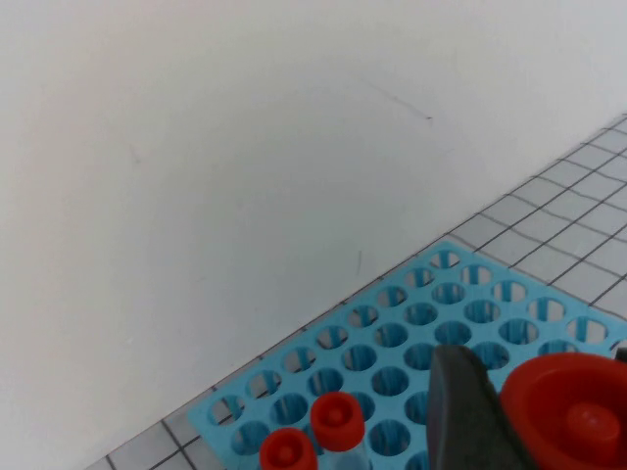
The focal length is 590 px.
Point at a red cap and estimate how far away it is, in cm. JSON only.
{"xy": [338, 426], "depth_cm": 34.6}
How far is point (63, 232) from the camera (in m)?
0.405
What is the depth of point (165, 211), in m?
0.441
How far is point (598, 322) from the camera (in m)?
0.451
